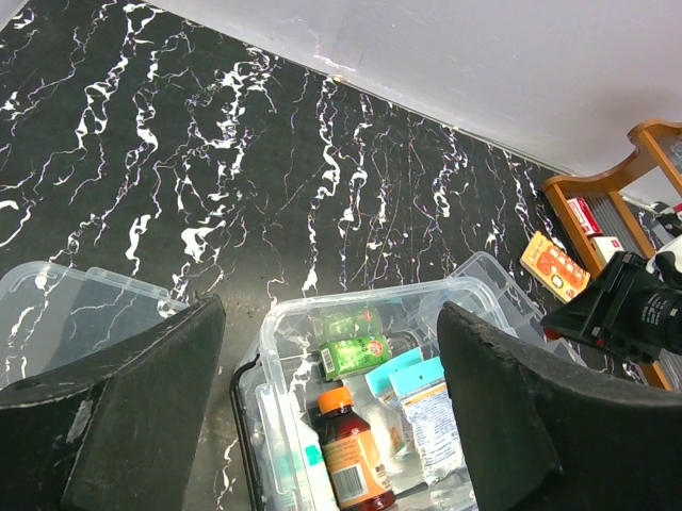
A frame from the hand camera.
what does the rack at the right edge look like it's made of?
Its frame looks like it's made of wood.
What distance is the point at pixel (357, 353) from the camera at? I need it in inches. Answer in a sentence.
I'd say 15.6 in.
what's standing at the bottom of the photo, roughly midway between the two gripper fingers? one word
Bottle
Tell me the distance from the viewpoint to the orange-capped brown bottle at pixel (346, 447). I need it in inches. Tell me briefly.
Looks like 13.2 in.
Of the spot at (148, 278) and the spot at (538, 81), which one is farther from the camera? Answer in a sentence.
The more distant is the spot at (538, 81).
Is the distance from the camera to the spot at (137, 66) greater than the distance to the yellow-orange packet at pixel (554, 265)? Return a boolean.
False
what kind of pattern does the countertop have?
It's black with jagged white marble-like veins.
